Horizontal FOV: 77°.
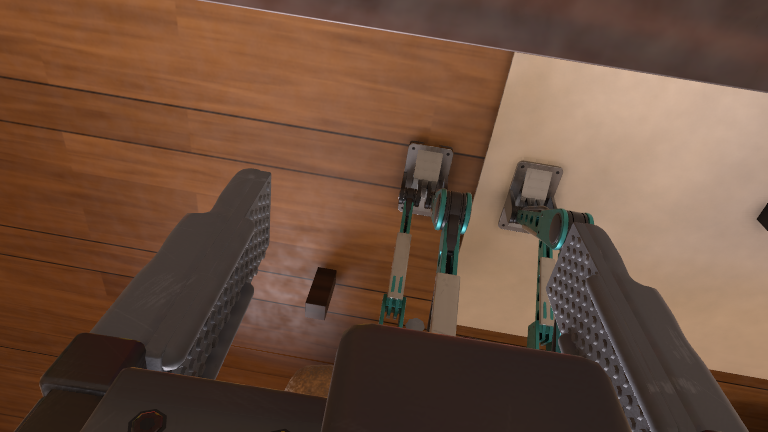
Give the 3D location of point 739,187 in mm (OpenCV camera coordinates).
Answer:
(871, -70, 1183)

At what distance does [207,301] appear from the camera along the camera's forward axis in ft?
0.33

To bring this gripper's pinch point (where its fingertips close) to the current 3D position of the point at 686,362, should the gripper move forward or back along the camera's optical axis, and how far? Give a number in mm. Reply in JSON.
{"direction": "back", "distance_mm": 55}

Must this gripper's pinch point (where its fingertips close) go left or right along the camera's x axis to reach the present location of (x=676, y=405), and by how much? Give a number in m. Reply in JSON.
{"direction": "right", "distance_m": 0.046}

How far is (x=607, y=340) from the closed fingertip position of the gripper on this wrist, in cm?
6.4

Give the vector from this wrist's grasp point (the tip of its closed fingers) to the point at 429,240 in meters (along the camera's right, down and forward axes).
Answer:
(0.122, 0.066, 1.241)

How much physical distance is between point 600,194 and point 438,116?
0.46 m

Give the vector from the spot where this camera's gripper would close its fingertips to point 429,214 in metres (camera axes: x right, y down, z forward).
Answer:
(0.114, -0.010, 1.163)

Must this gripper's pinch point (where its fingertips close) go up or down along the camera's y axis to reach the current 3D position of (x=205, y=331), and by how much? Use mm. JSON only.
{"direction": "down", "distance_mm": 21}

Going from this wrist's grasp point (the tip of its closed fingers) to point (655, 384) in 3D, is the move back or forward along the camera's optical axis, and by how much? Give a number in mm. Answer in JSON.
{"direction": "back", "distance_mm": 60}

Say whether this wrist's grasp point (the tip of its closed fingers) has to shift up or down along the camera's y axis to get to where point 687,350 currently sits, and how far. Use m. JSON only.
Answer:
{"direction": "down", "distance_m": 0.024}

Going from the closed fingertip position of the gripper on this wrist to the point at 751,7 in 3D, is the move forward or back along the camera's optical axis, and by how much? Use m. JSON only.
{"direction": "forward", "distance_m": 0.145}

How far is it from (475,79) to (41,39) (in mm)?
1070

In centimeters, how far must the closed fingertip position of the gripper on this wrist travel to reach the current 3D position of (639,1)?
25.8

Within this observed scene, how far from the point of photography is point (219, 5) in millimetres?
1100

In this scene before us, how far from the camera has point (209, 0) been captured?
1.112ft

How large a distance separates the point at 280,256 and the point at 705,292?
1.24 meters

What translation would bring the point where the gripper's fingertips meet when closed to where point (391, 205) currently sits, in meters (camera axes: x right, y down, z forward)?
(0.011, -0.035, 1.189)

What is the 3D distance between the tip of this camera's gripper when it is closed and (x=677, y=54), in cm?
27.4

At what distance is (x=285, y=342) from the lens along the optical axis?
1722mm
